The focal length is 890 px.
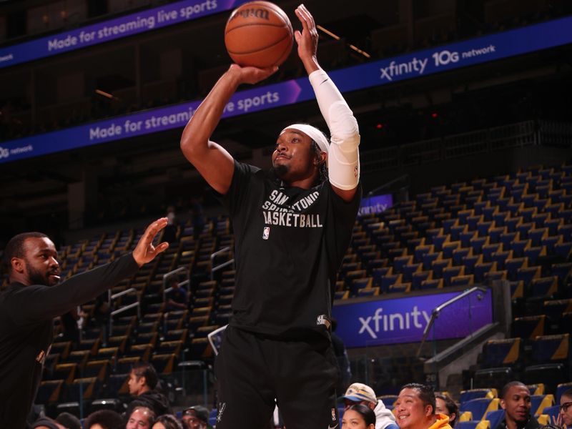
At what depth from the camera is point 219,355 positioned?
3.17m

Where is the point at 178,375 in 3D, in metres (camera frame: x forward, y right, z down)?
(11.08, -1.34, 2.01)

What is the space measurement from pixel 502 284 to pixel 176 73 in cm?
1596

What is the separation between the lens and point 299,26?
2327 centimetres

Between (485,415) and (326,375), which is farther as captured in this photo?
(485,415)

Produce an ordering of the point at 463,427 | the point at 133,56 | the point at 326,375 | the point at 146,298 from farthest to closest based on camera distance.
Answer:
the point at 133,56
the point at 146,298
the point at 463,427
the point at 326,375

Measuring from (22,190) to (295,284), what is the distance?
2808 cm

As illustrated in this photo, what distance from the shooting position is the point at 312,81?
3449mm

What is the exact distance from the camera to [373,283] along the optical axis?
599 inches

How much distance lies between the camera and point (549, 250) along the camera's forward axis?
13602 millimetres

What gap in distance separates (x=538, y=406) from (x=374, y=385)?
6.35 ft

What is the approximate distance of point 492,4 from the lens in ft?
72.5

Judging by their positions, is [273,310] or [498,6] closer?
[273,310]

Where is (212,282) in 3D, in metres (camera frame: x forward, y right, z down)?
(17.98, -1.49, 1.38)

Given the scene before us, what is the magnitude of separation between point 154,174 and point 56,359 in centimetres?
1325

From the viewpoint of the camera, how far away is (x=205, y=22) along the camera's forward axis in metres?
23.7

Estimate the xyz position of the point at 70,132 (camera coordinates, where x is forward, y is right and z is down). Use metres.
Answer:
(23.31, -5.67, -2.15)

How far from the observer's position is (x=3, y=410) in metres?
3.41

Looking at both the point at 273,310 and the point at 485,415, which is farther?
the point at 485,415

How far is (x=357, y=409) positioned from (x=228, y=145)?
67.4 feet

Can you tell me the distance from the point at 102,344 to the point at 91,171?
38.9 feet

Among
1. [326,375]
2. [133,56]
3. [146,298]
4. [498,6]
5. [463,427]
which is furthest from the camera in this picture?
[133,56]

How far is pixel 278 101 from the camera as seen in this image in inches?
801
